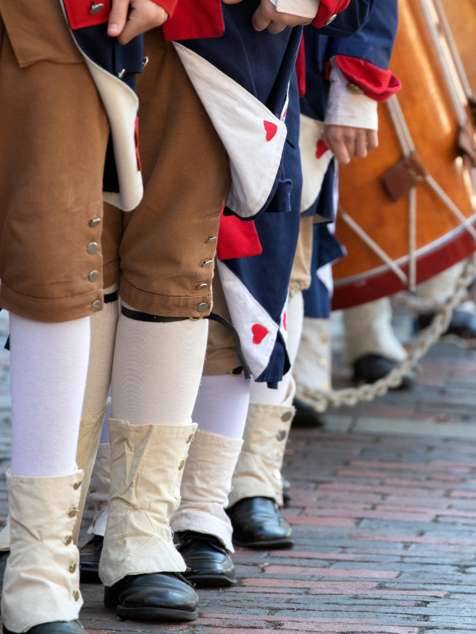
The distance from the camera to the black leather shoe at x=153, y=597 is 1.8m.
The red brick at x=330, y=572 lies at roughly 2.1m from the camera.
Seen from the camera, point x=404, y=503 lies at a depth of 2.5m.
The range from the camera to the white stocking at x=47, y=393 is 1.7m.
Behind point x=102, y=106, at a greater camera distance, sits the white shirt cuff at x=349, y=104, by 0.5m.
Looking through the camera, the red coat cuff at x=368, y=77 is about 2.2m away.
